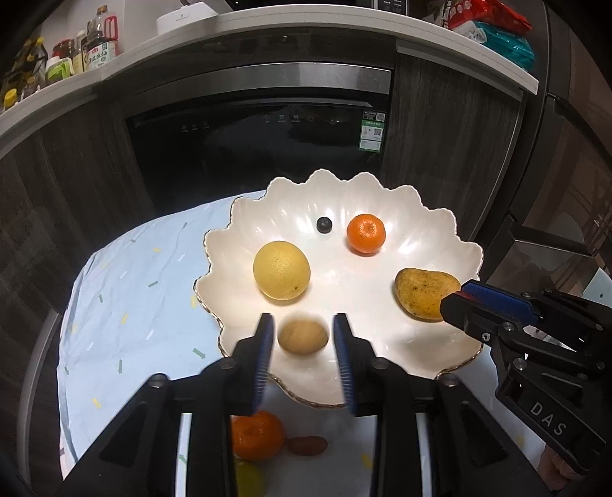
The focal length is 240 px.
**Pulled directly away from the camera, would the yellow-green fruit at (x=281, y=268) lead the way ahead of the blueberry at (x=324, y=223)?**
no

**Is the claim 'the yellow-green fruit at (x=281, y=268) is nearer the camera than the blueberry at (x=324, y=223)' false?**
no

